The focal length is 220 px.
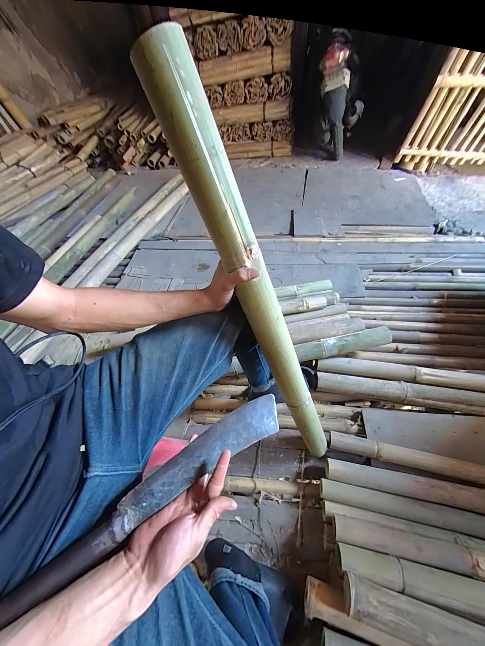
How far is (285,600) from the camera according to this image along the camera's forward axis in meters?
0.56

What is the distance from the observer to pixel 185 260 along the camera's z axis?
1.45m

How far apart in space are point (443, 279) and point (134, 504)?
1.58 m

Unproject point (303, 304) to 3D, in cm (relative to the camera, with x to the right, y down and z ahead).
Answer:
(28.1, -8.5, 102.2)

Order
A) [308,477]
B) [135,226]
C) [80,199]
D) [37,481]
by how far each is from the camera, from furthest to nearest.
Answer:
[80,199] > [135,226] > [308,477] > [37,481]

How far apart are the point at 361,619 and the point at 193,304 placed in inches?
29.83

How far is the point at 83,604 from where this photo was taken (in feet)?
0.78

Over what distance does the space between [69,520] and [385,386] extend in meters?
0.93

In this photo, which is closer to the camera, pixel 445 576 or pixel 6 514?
pixel 6 514

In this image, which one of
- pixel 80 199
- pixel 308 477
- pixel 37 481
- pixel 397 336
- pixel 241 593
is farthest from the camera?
pixel 80 199

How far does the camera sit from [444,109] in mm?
1662

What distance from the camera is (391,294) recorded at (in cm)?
115.2

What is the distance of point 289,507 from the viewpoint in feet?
2.35

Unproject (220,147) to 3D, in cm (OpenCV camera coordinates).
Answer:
(-3.2, -25.5, 32.2)

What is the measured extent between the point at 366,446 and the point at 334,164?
252.2 cm

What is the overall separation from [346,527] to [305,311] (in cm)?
75.0

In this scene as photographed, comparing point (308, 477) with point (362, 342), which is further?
point (362, 342)

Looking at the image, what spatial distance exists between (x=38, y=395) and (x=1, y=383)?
0.07 m

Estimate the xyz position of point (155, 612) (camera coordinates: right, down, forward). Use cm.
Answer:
(-10.9, 36.5, 28.0)

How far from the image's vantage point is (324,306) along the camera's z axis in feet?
3.37

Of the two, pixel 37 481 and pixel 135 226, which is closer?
pixel 37 481

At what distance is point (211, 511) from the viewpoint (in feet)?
0.97

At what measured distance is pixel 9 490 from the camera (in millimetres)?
272
